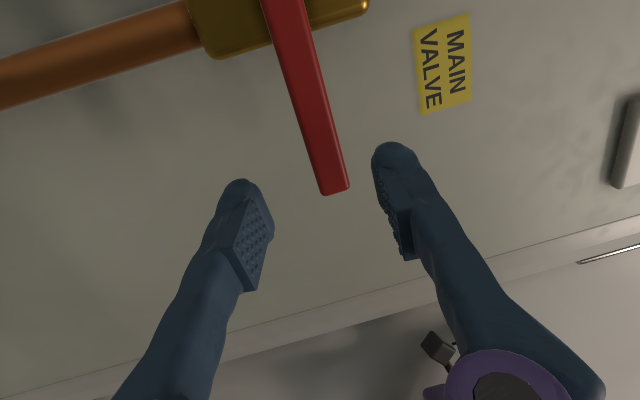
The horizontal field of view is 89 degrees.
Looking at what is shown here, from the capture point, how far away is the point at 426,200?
9.9cm

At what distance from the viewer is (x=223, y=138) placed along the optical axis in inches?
9.42

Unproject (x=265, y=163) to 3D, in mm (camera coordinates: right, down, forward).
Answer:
(-42, -28, 253)

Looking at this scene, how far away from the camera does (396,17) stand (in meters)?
0.213

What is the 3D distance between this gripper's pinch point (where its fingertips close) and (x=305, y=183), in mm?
131

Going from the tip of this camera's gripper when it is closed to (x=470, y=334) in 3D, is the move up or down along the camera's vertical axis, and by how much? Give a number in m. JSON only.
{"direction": "down", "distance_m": 0.029}

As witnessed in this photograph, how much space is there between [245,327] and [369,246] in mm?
158

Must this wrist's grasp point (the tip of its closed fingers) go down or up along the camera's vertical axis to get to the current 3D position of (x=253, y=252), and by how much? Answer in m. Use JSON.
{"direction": "down", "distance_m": 0.022}

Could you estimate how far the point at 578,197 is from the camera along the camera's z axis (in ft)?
1.014

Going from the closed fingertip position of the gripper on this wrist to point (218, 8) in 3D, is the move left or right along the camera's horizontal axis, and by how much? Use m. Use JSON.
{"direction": "left", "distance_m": 0.043}

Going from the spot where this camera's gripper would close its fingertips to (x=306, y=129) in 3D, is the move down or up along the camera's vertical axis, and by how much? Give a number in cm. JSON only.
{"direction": "up", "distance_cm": 2.9}

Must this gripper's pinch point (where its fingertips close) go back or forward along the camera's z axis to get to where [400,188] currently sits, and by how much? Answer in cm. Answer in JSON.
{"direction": "back", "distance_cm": 3.2}

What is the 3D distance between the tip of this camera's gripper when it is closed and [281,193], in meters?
0.136

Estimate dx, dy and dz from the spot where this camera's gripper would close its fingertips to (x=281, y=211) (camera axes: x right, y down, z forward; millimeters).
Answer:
(-33, 12, 141)

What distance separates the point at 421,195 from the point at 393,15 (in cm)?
16.3

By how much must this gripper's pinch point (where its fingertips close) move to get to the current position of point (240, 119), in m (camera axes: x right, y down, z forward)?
(-0.057, -0.055, 0.098)

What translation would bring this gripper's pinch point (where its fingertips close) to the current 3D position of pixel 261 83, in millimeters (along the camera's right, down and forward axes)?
(-40, -77, 88)

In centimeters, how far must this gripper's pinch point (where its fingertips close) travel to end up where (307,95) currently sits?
4.2

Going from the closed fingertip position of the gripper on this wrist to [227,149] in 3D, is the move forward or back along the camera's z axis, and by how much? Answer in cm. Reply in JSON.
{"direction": "forward", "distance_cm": 10.8}

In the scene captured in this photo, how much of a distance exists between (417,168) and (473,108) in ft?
0.567
